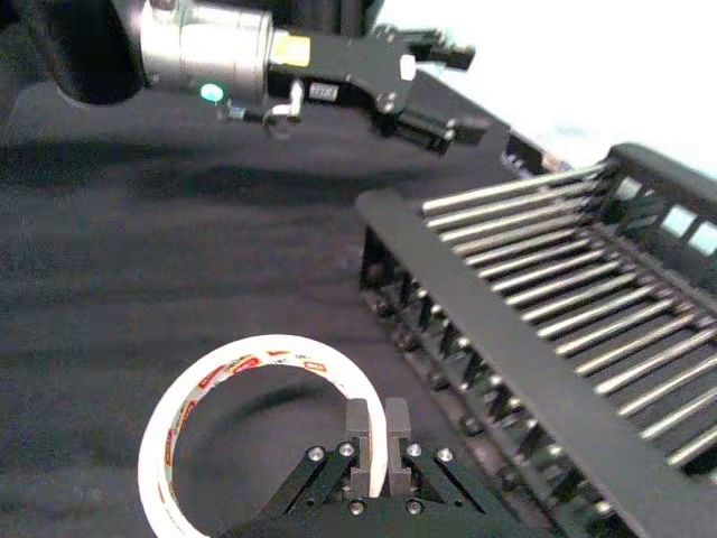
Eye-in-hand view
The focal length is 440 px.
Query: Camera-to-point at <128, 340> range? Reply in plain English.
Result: The range from the camera to the point at <128, 340> is 27.9 cm.
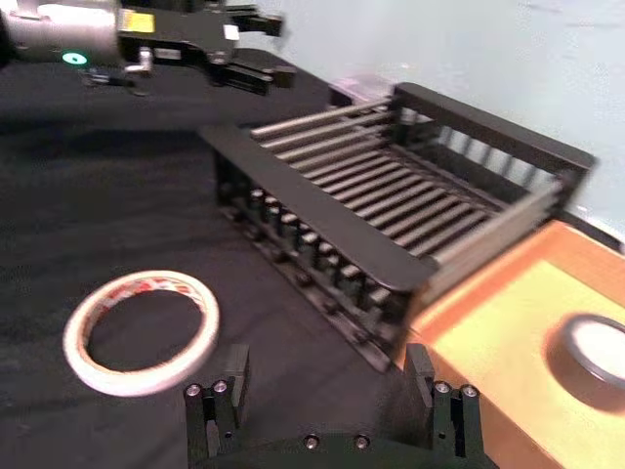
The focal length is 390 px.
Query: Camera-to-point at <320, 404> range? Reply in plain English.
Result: The range from the camera to the point at <320, 404> is 22.7 cm.
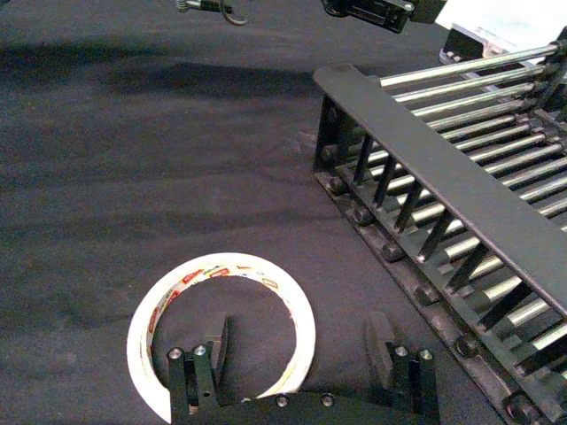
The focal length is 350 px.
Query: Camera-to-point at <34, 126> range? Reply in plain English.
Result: The range from the camera to the point at <34, 126> is 30.6 cm.
